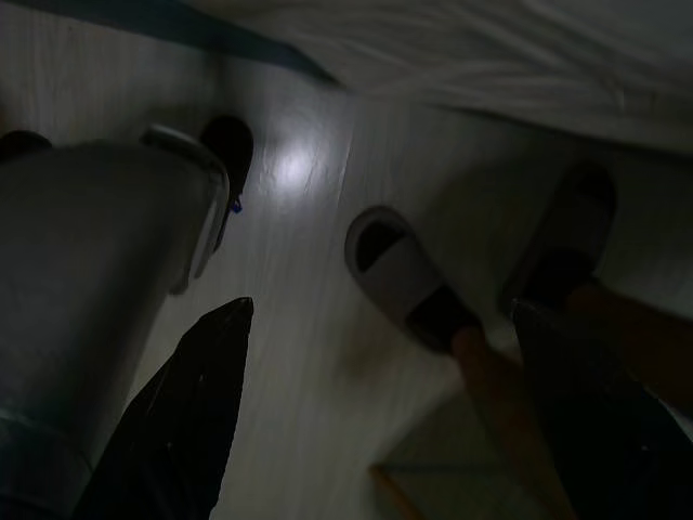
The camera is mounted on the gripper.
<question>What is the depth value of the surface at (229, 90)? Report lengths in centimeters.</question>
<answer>53 centimetres</answer>
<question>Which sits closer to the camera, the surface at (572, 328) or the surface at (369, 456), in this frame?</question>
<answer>the surface at (572, 328)</answer>
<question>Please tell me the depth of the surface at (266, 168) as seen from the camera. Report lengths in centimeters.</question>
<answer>57 centimetres</answer>
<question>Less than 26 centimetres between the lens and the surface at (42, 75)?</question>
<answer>no</answer>
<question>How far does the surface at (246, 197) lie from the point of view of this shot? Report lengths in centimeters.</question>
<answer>58 centimetres</answer>
